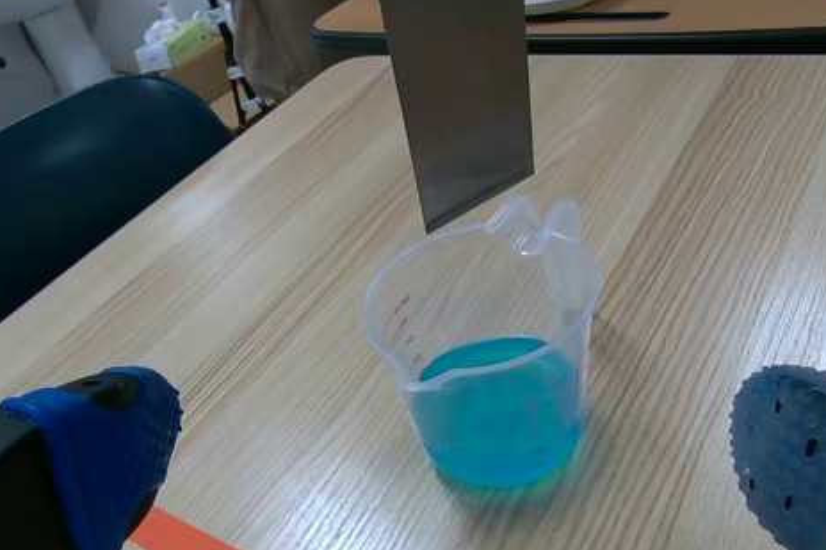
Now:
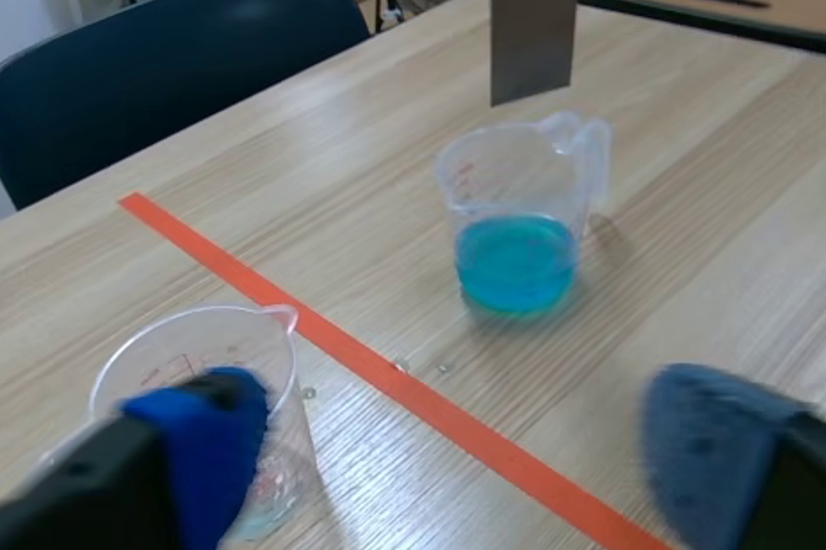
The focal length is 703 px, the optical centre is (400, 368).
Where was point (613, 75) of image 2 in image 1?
hidden
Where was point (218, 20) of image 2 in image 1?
[41, 161]
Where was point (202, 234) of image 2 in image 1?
hidden
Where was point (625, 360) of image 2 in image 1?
[701, 530]
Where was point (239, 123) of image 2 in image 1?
[91, 283]
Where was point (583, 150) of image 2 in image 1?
[559, 249]
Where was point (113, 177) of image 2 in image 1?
out of view
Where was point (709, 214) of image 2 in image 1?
[716, 278]
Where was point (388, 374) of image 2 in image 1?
out of view
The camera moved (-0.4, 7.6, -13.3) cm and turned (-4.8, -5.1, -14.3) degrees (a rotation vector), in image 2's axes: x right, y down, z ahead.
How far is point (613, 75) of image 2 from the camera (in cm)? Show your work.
Same point in image 1: hidden, so can't triangulate
Estimated depth ≈ 64.6 cm
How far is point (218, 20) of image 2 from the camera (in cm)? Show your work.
Same point in image 1: (41, 161)
Lens distortion: small
Corrected for the turn = (41, 161) rotated by (4.8, 5.1, 14.3) degrees = (174, 30)
Disparity in x = 174 - 218 = -44 px
Pixels from centre = 174 - 400 = -226 px
Depth = (focal length * move right - pixels from centre * move ahead) / disparity = (703 * (-0.4) - (-226) * (-13.3)) / (-44) = (-281.2 - 3005.8) / (-44) = -3287 / (-44) = 74.7 cm
